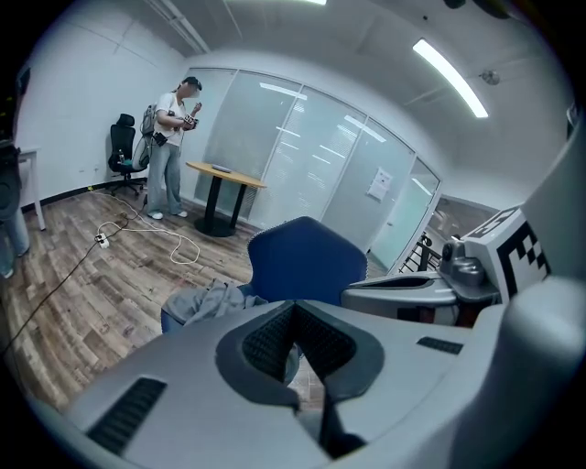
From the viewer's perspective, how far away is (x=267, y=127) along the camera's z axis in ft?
5.591

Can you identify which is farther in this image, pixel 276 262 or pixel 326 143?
pixel 326 143

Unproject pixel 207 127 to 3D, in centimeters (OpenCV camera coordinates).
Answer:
(-132.7, -167.4, 165.2)

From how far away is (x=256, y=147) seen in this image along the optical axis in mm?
1808

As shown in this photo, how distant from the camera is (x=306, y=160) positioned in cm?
188.2

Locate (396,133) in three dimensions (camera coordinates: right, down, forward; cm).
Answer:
(169.3, -164.5, 163.3)

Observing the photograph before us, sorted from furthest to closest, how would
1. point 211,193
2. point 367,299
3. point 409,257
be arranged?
point 409,257, point 211,193, point 367,299

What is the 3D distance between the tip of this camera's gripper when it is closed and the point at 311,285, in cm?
32.7

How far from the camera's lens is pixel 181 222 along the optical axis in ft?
4.723

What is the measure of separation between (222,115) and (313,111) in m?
1.370

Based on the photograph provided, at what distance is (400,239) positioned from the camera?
2486mm

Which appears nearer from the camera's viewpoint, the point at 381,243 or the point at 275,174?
the point at 275,174

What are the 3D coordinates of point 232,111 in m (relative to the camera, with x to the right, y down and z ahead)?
(-0.903, -1.859, 1.581)

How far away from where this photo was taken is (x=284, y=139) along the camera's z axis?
5.814 ft

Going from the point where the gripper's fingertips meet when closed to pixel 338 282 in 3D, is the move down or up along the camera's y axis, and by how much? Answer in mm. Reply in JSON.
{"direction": "down", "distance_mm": 85}

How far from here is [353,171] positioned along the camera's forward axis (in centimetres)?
192.3

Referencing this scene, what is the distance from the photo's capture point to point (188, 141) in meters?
1.706

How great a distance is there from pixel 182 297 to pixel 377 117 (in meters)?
2.931

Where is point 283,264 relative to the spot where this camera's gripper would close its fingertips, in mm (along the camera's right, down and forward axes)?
(-38, 53, 367)

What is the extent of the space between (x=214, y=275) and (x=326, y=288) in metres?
1.001

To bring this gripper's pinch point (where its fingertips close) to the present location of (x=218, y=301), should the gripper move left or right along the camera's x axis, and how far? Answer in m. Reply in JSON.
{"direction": "left", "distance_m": 0.240}

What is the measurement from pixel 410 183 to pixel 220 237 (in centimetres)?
323.3

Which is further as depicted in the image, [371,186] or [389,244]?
[389,244]

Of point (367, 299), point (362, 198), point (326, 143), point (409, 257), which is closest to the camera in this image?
point (367, 299)

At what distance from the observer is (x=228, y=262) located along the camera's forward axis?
124.4cm

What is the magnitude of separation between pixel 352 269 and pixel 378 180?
2242mm

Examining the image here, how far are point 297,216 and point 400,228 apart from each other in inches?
84.56
